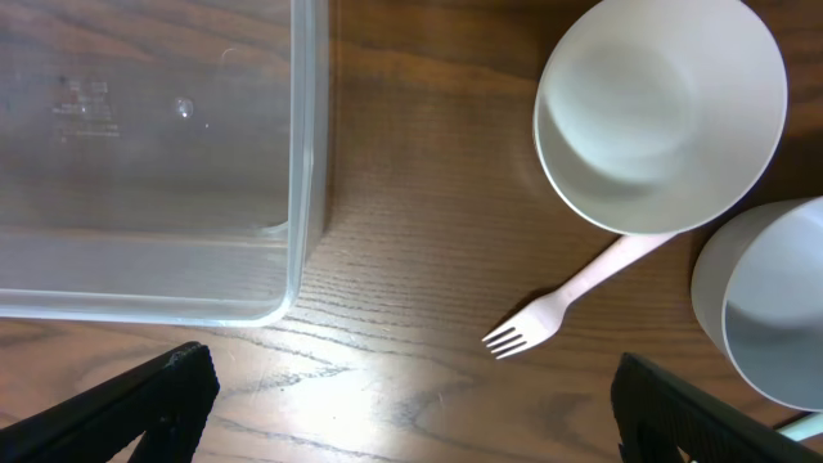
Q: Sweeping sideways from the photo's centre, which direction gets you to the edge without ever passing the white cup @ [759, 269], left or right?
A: Left.
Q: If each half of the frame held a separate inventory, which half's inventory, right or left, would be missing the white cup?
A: Left.
